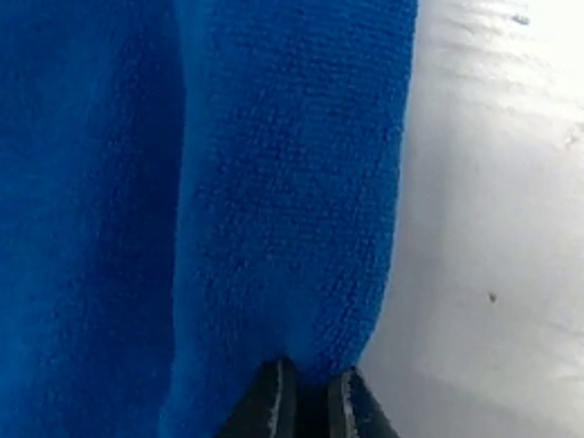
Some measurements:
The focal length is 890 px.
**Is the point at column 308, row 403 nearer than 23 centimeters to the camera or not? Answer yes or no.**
Yes

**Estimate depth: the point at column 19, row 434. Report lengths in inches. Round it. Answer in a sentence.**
The camera is separated from the point at column 19, row 434 by 7 inches.

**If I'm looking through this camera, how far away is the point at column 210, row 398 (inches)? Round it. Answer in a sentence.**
The point at column 210, row 398 has a depth from the camera of 6 inches.

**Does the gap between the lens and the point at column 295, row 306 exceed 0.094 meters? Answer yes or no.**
Yes

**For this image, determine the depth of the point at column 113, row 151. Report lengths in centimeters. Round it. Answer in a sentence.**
In this image, the depth of the point at column 113, row 151 is roughly 17 centimeters.

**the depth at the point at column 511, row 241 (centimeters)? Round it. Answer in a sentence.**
From the lens, the point at column 511, row 241 is about 16 centimeters away.

